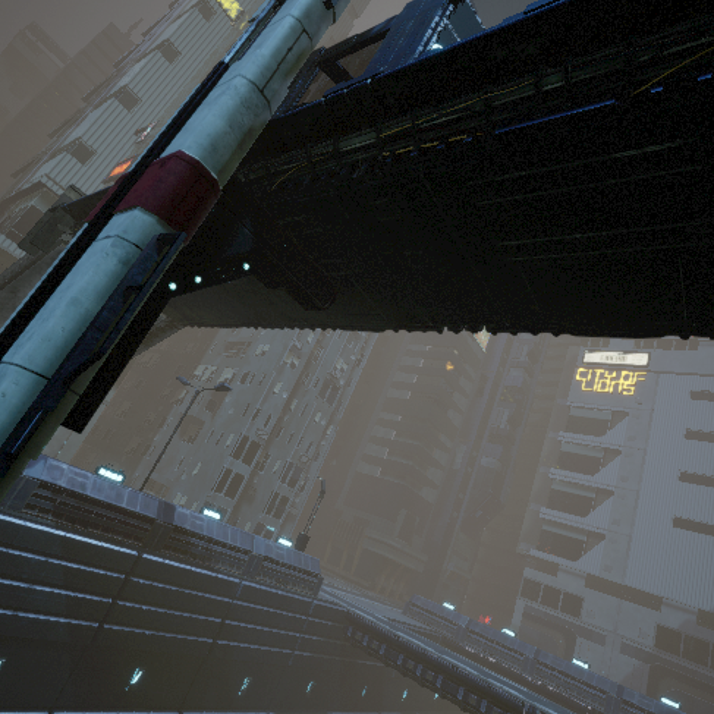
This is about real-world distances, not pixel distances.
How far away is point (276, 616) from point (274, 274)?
23.2 meters

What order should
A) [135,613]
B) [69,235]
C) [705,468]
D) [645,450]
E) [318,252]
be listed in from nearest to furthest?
[318,252], [69,235], [135,613], [705,468], [645,450]

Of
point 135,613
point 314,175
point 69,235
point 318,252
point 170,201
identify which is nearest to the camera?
point 170,201

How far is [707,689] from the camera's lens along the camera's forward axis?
46.1 metres

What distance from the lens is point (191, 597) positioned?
873 inches

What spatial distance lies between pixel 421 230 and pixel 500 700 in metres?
25.5

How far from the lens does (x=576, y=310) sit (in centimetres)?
795

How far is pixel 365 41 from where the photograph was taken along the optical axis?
934 centimetres

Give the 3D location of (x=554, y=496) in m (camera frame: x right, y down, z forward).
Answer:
(28.82, 20.22, 65.81)

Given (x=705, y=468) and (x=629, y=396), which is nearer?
(x=705, y=468)

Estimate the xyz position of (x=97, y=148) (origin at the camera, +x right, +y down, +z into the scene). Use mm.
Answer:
(-19198, -15484, 36703)

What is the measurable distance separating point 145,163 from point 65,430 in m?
34.5

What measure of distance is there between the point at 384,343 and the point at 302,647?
49.7 meters

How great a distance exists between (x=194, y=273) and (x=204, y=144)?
2.09 meters

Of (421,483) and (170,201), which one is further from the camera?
(421,483)

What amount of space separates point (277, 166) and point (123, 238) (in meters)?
3.26

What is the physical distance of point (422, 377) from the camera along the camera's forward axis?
69.6 metres

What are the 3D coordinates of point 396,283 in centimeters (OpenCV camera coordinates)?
(84, -149, 957)

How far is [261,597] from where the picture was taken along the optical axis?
25.2 meters

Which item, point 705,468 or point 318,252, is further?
point 705,468

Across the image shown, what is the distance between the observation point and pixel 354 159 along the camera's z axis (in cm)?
746

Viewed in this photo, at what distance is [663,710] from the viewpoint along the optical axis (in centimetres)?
2972

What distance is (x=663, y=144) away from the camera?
4.95 metres
